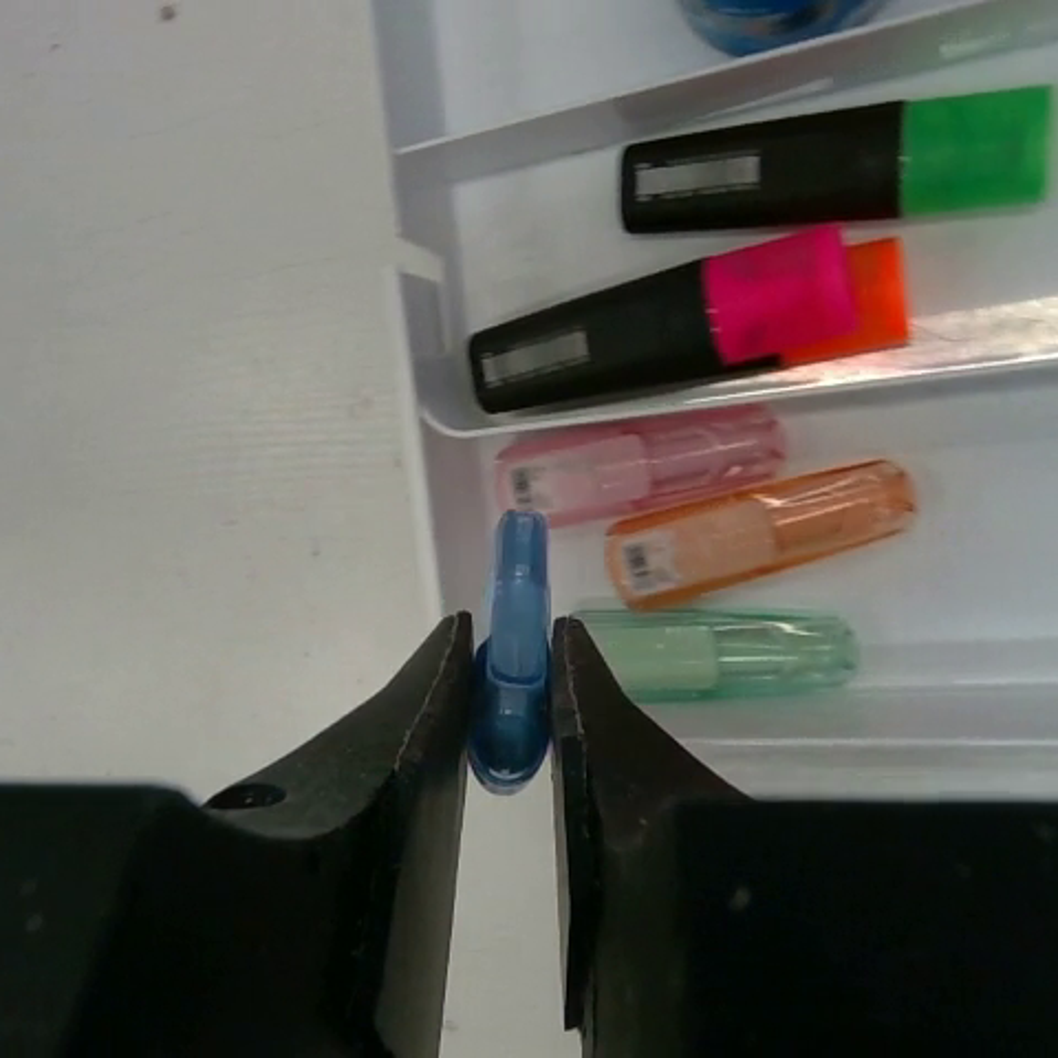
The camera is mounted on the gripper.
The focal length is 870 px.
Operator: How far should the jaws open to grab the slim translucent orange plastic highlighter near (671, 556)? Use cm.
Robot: roughly 2.4 cm
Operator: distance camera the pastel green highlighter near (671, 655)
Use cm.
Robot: roughly 24.8 cm
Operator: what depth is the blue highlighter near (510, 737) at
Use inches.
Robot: roughly 5.2 in
